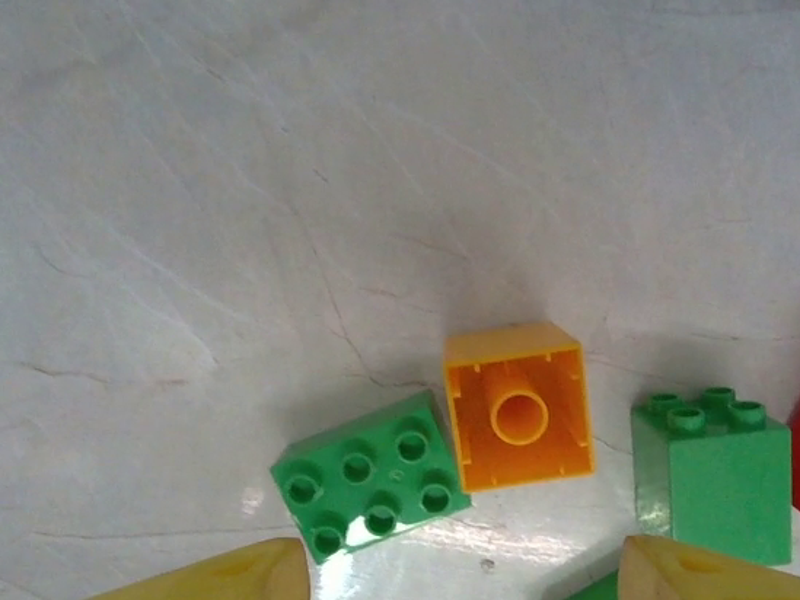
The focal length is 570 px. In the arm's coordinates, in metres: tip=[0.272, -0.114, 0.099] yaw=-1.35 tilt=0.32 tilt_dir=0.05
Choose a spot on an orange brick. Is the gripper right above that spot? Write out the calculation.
Orange brick: at (516, 379)
Going straight down, the gripper lands at: (450, 472)
Offset right in the image: about 0.015 m
Offset up in the image: about 0.022 m
Image right, in the arm's axes = (cos(yaw), sin(yaw)) = (cos(-1.35), sin(-1.35)) = (0.219, -0.976)
Image up, in the arm's axes = (-sin(yaw), cos(yaw)) = (0.976, 0.219)
Move = offset right * image right + offset up * image up = 0.015 * (0.219, -0.976) + 0.022 * (0.976, 0.219) = (0.025, -0.010) m
New position = tip + move = (0.272, -0.114) + (0.025, -0.010) = (0.297, -0.124) m
Distance to move = sqrt(0.025^2 + (-0.010)^2) = 0.027 m
Lined up (within 0.02 m)? 0.027 >= 0.02, so no
